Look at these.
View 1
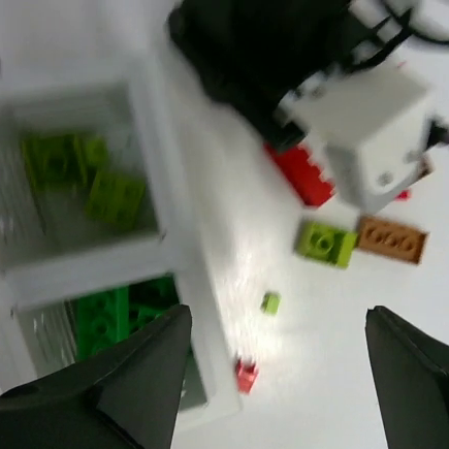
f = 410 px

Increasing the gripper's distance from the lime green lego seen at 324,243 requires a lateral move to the left.
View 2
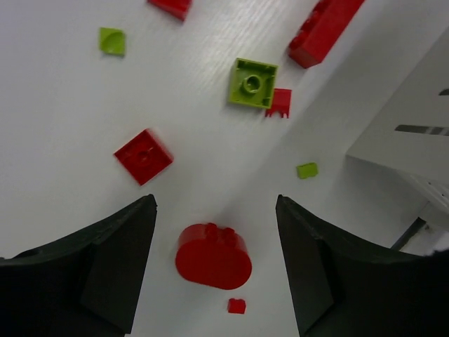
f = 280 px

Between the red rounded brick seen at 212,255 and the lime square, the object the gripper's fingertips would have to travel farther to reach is the lime square.
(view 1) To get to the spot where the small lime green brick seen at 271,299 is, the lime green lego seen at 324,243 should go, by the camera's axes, 4.4 cm to the left, 4.7 cm down and 0.5 cm forward.
